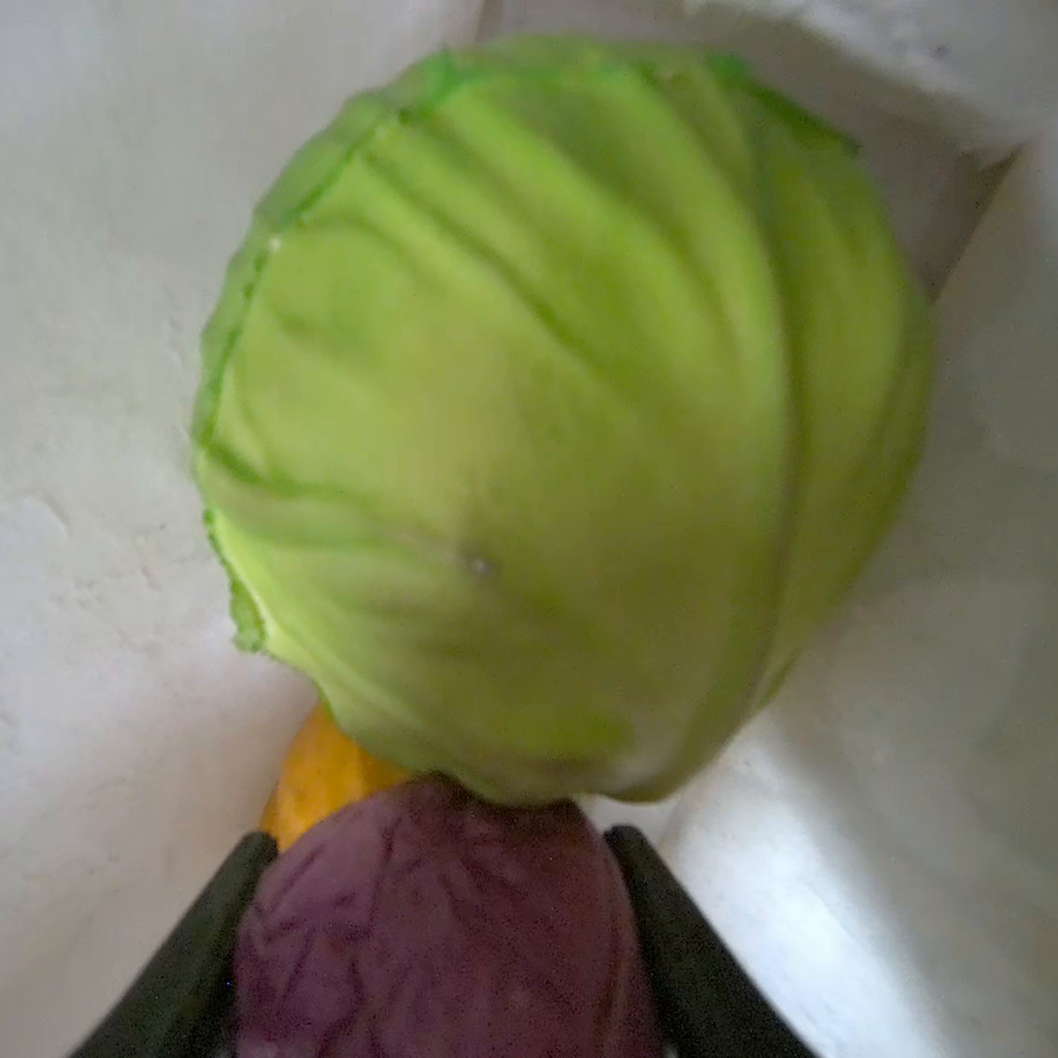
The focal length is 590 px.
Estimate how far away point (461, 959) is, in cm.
6.3
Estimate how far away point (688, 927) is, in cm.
7.1
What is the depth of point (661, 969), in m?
0.069
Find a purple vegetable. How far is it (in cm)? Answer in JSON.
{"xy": [436, 931], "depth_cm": 6.4}
